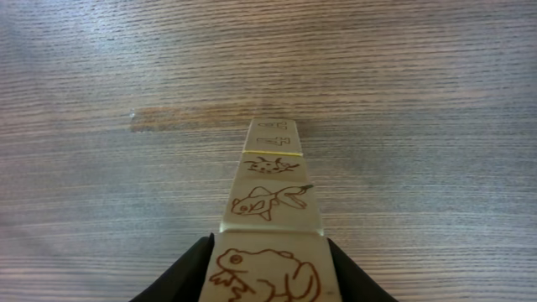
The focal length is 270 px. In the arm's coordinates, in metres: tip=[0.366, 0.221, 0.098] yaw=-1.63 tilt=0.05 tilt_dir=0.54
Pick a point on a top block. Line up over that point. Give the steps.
Top block: pixel (273, 138)
Spot straight below the gripper: (271, 142)
Error right in the image ~ 0.002 m
Error up in the image ~ 0.018 m
Image right, in the arm's axes = (cos(yaw), sin(yaw)) = (cos(-1.63), sin(-1.63)) = (-0.059, -0.998)
Image up, in the arm's axes = (-sin(yaw), cos(yaw)) = (0.998, -0.059)
Move = error right * image right + error up * image up = 0.002 * (-0.059, -0.998) + 0.018 * (0.998, -0.059) = (0.018, -0.003) m
New position = tip + move = (0.366, 0.221) + (0.018, -0.003) = (0.384, 0.218) m
Distance to move = sqrt(0.018**2 + (-0.003)**2) = 0.018 m
Already lined up (within 0.02 m)? 0.018 < 0.02, so yes
